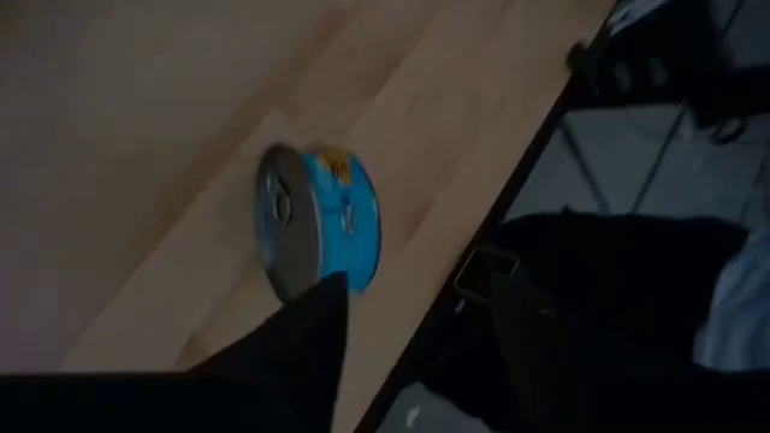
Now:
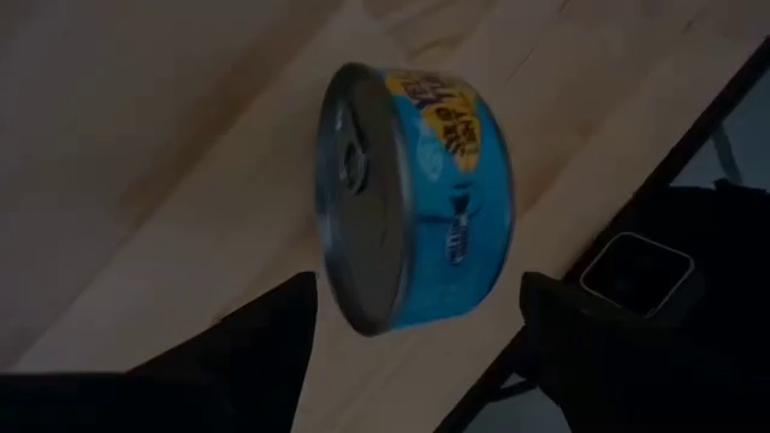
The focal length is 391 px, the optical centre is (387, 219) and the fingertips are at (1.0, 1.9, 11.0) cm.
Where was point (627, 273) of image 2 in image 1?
[482, 275]
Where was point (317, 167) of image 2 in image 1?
[256, 214]
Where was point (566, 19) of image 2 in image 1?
[417, 108]
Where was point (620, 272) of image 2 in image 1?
[478, 274]
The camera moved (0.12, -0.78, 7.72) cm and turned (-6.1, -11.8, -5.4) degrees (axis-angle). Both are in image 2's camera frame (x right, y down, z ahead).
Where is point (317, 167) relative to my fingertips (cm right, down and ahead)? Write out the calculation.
In image 1: (256, 214)
Lens distortion: small
Corrected for the turn = (256, 214) rotated by (6.1, 11.8, 5.4) degrees = (343, 165)
Parallax in x = 343 - 317 = 26 px
Pixels from centre = 343 - 387 = -44 px
Depth = (focal length · move right - pixels from centre · move ahead) / parallax = (391 · 0.12 - (-44) · 7.72) / 26 = (46.92 - (-339.68)) / 26 = 386.6 / 26 = 14.9 cm
Right of the camera = (x - centre x) · depth / focal length = (317 - 387) · 14.9 / 391 = -2.7 cm
Down from the camera = (y - centre y) · depth / focal length = (167 - 219) · 14.9 / 391 = -2.0 cm
From the fingertips = (right, down, depth) - fingertips = (-2.7, -2.0, 14.9) - (1.0, 1.9, 11.0) = (-3.7, -3.9, 3.9) cm
Between the fingers? no
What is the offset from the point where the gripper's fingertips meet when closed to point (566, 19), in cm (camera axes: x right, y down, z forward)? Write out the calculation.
In image 1: (417, 108)
Lens distortion: small
Corrected for the turn = (417, 108) rotated by (6.1, 11.8, 5.4) degrees = (517, 63)
Parallax in x = 517 - 566 = -49 px
Pixels from centre = 517 - 387 = 130 px
Depth = (focal length · move right - pixels from centre · move ahead) / parallax = (391 · 0.12 - 130 · 7.72) / (-49) = (46.92 - 1003.6) / (-49) = -956.68 / (-49) = 19.5 cm
Right of the camera = (x - centre x) · depth / focal length = (566 - 387) · 19.5 / 391 = 8.9 cm
Down from the camera = (y - centre y) · depth / focal length = (19 - 219) · 19.5 / 391 = -10.0 cm
From the fingertips = (right, down, depth) - fingertips = (8.9, -10.0, 19.5) - (1.0, 1.9, 11.0) = (7.9, -11.9, 8.5) cm
Between the fingers? no
